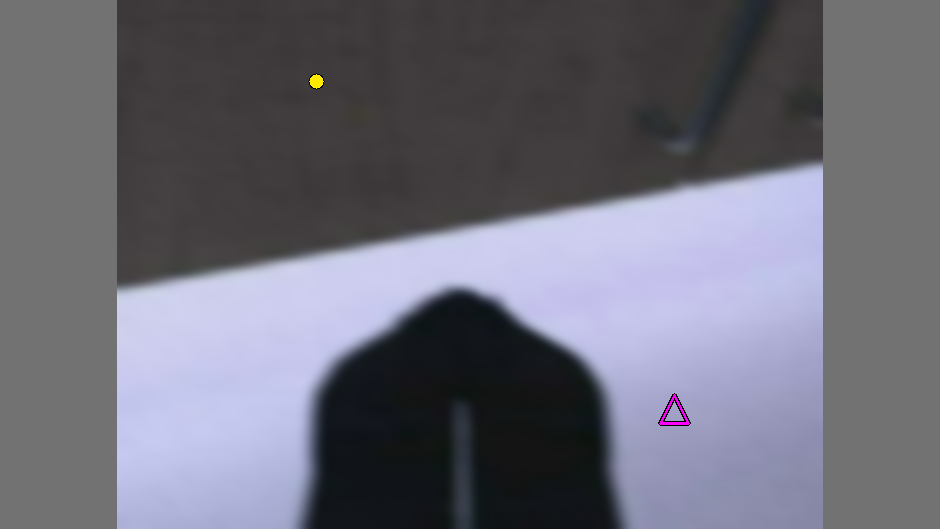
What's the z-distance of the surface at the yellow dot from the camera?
20.7 cm

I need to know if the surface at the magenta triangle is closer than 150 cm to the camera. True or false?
true

